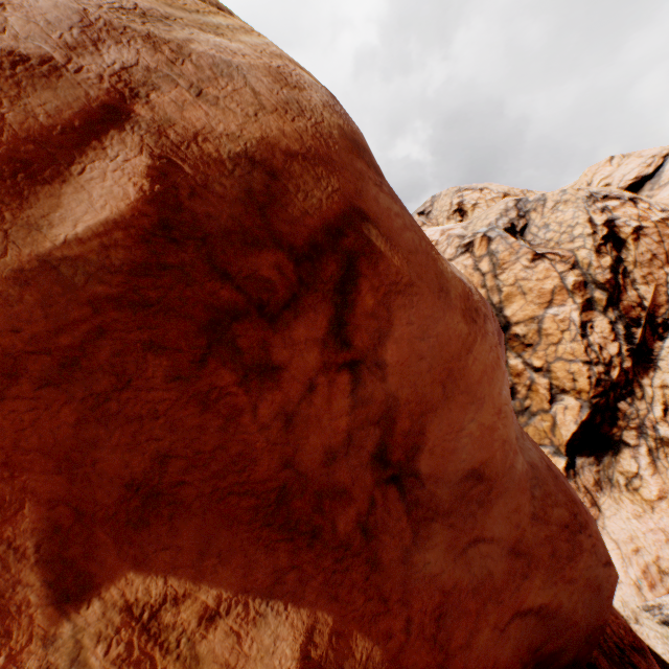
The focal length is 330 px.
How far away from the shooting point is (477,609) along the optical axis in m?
4.12

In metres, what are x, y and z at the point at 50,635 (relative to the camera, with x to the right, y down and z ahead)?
(-2.05, 2.17, 2.41)

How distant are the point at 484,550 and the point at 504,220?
24859 mm

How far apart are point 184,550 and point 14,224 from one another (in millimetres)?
2845

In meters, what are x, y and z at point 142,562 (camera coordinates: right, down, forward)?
(-1.56, 1.85, 2.71)

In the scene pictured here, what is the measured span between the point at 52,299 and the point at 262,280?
5.07 ft

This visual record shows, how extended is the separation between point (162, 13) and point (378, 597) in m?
6.35

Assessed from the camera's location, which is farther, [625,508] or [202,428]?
[625,508]

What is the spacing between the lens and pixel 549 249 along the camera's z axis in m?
21.9

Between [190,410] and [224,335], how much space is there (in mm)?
700

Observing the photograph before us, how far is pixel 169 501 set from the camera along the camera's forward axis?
9.55 ft

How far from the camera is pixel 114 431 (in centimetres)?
268

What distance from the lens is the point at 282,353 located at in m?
3.12

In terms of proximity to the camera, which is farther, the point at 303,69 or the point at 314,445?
the point at 303,69

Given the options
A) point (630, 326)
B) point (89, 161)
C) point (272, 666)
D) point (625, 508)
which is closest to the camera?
point (89, 161)

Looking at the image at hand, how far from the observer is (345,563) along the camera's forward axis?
10.9ft

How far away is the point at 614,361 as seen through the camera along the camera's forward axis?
765 inches

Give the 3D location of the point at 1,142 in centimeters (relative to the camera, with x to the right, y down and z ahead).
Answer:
(-241, -139, 242)

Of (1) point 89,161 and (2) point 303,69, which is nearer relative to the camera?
(1) point 89,161

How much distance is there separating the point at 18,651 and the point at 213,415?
1.98 meters

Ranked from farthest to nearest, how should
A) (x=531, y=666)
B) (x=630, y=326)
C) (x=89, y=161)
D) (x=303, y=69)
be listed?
(x=630, y=326) → (x=531, y=666) → (x=303, y=69) → (x=89, y=161)

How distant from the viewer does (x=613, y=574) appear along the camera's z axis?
235 inches

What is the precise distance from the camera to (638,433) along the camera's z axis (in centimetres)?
1888
